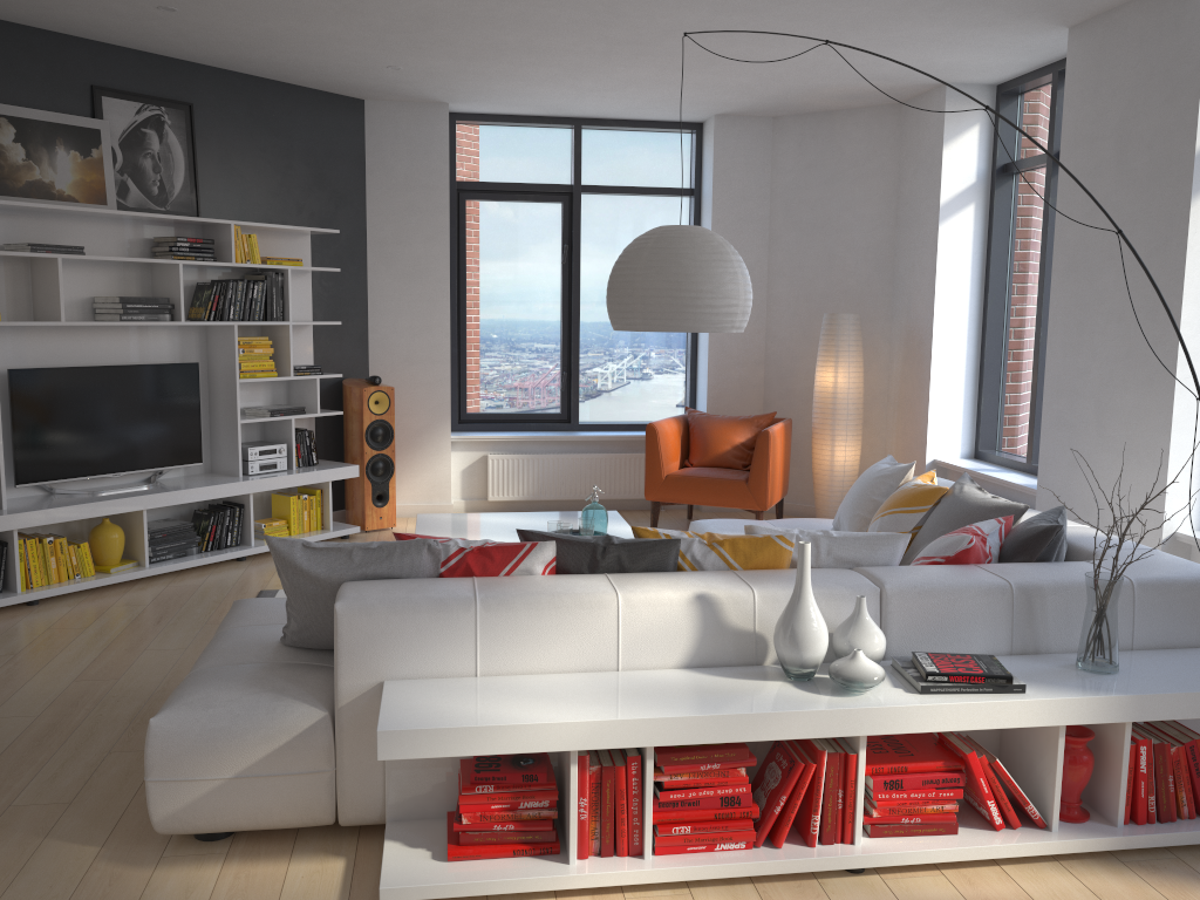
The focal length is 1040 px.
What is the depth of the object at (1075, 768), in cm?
307.0
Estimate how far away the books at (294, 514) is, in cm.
682.0
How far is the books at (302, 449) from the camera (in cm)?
687.6
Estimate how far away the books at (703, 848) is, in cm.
293.2
